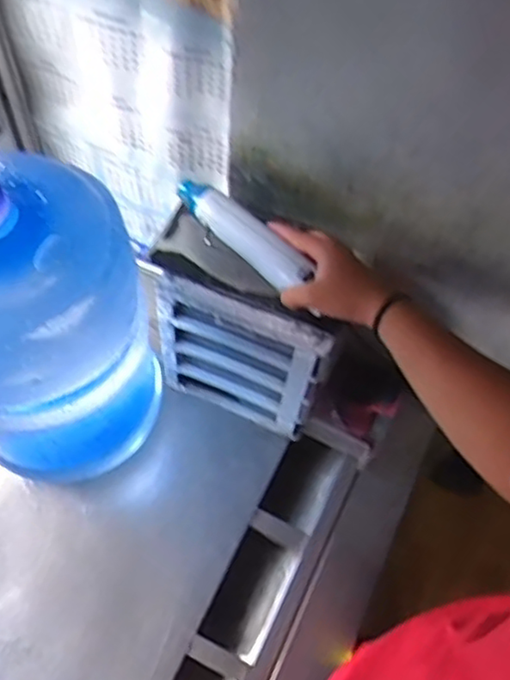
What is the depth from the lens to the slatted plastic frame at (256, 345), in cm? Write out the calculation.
Opposite edges: (156, 308), (324, 377)
Actual size parallel to the image plane ≈ 23.4 cm
Apparent size = √((324 - 156)² + (377 - 308)²) = 182 px
Focal length ≈ 650 px
Depth = focal length × actual size / apparent size = 650 × 23.4 / 182 = 83.6 cm
